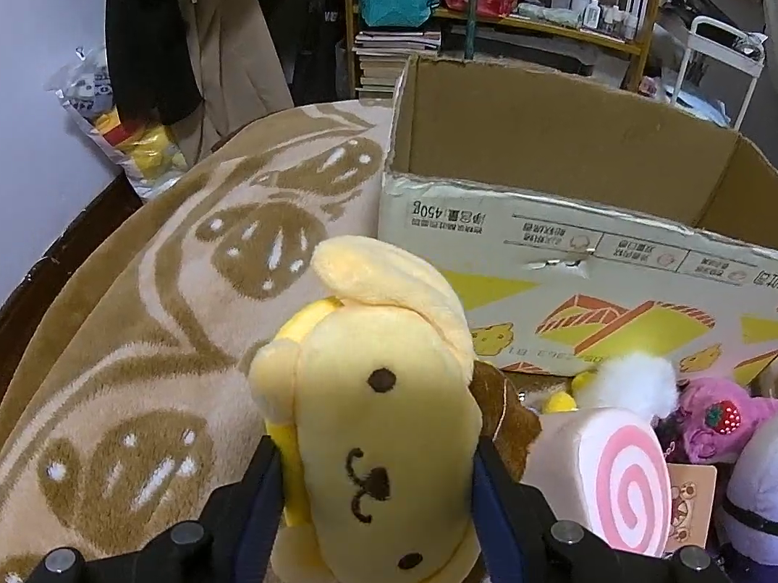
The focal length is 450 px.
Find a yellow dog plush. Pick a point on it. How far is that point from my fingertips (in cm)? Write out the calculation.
Where the fingertips would meet: pixel (375, 448), depth ≈ 13.1 cm
Yellow dog plush: pixel (365, 401), depth ≈ 10.1 cm
Ahead = object depth − fingertip depth = 10.1 − 13.1 = -3.0 cm
Right of the fingertips ≈ -0.2 cm
Down from the fingertips ≈ -1.9 cm
Distance = √(ahead² + right² + down²) = √((-3.0)² + (-0.2)² + (-1.9)²) = 3.6 cm
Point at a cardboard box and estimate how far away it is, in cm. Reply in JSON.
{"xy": [590, 220], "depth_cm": 14.4}
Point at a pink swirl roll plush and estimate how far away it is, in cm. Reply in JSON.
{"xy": [598, 466], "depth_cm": 13.7}
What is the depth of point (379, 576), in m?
0.100
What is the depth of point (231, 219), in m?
0.335
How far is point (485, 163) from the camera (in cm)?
28.4
